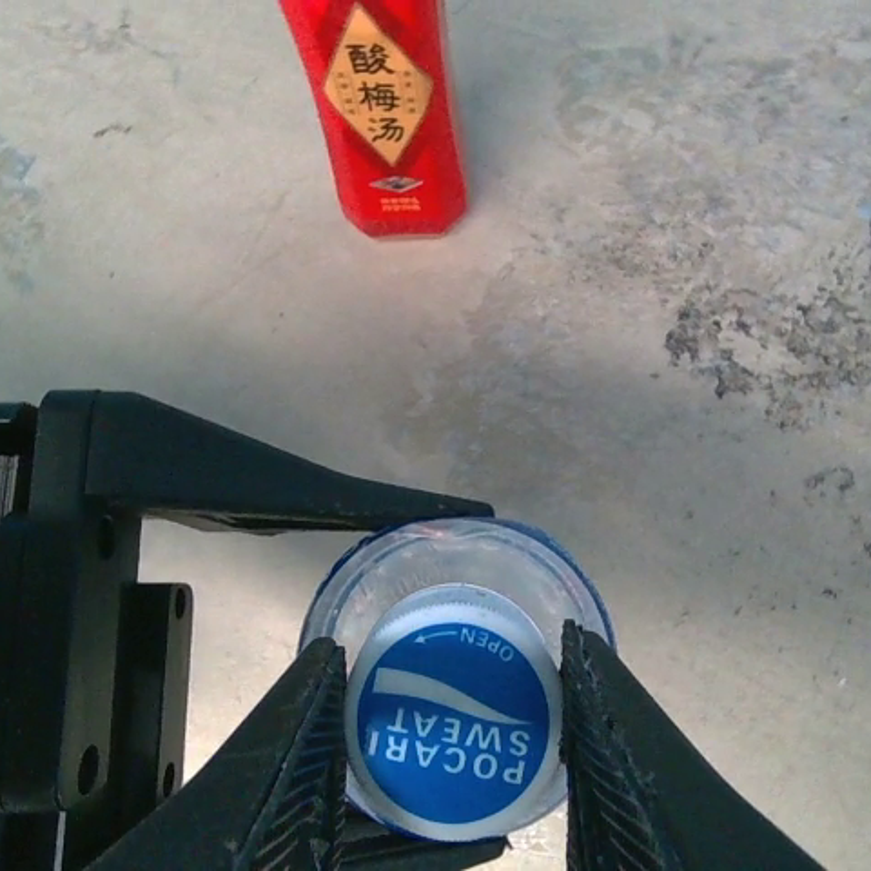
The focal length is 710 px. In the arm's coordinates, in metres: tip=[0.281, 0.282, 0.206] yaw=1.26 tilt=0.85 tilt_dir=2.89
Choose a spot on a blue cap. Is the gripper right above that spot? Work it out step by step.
Blue cap: pixel (454, 721)
Going straight down, the gripper lands at: (455, 673)
Error right in the image ≈ 0.000 m
Error up in the image ≈ -0.006 m
Image right, in the arm's axes = (cos(yaw), sin(yaw)) = (cos(1.26), sin(1.26)) = (0.306, 0.952)
Image up, in the arm's axes = (-sin(yaw), cos(yaw)) = (-0.952, 0.306)
Move = error right × image right + error up × image up = 0.000 × (0.306, 0.952) + (-0.006) × (-0.952, 0.306) = (0.006, -0.002) m
New position = tip + move = (0.281, 0.282) + (0.006, -0.002) = (0.287, 0.280) m
Length of the move = √(0.006² + (-0.002)²) = 0.006 m
Lined up (within 0.02 m)? 0.006 < 0.02, so yes
